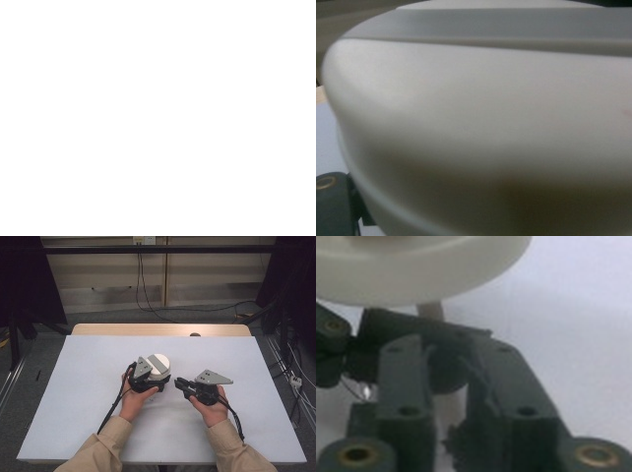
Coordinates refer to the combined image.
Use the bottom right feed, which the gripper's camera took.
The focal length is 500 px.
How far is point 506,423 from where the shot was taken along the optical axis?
0.077m

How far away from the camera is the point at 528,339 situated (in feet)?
0.860

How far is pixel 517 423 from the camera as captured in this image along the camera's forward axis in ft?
0.250

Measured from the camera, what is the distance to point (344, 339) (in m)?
0.129

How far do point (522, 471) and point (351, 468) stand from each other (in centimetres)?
2.7

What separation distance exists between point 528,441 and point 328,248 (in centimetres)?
7.9

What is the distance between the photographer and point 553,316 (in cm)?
27.7

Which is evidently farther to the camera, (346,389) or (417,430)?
(346,389)

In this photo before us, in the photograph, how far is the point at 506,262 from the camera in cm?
14.1

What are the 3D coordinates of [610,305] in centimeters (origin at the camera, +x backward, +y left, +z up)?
(-28.5, -7.4, 2.7)

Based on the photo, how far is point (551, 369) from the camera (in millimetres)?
245

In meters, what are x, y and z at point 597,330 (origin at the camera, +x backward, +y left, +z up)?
(-0.268, -0.062, 0.012)

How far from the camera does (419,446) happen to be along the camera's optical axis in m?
0.076

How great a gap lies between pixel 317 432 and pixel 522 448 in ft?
0.511

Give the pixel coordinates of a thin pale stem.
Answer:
[453,407]
